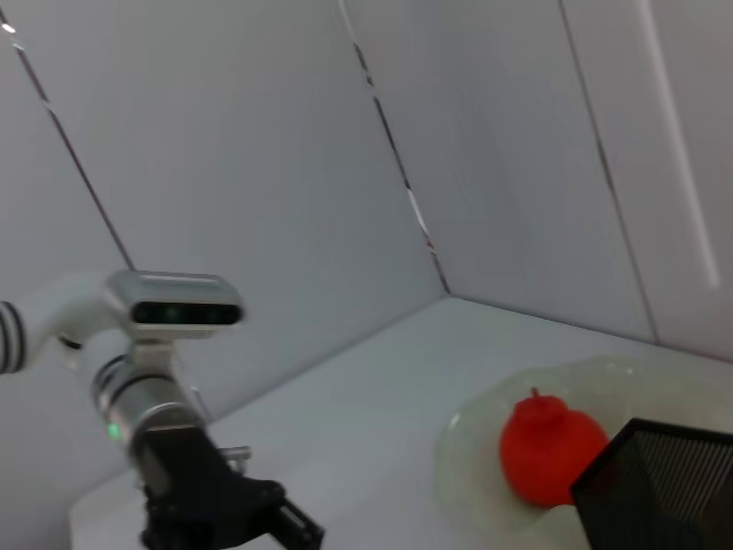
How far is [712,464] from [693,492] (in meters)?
0.019

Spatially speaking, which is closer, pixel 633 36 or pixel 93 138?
pixel 633 36

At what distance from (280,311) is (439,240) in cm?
25.3

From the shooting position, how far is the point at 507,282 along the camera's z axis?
902mm

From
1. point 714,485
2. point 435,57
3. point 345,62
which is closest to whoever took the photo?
point 714,485

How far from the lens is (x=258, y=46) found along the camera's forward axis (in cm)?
90.9

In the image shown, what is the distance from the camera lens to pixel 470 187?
2.881 ft

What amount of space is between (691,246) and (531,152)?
0.198 m

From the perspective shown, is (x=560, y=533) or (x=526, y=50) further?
(x=526, y=50)

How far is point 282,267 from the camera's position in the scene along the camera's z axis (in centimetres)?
96.4

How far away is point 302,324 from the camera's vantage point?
98.7 cm

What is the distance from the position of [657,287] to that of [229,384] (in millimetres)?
565

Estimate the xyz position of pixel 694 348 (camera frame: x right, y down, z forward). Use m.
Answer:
(0.304, 0.069, 0.664)

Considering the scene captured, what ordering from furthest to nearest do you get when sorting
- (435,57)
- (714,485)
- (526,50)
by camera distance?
(435,57), (526,50), (714,485)

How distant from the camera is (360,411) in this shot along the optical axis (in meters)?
0.807

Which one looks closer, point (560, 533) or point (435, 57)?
point (560, 533)

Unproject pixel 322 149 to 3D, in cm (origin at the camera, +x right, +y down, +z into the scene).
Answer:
(-7.2, -17.7, 96.6)

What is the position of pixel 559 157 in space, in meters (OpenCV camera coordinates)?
(0.188, -0.120, 0.705)

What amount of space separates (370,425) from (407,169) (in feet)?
1.312

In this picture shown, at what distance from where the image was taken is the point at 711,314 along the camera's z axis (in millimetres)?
625

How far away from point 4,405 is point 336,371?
1.325ft

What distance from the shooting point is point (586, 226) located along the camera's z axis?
716 mm

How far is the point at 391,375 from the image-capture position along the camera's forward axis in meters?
0.873
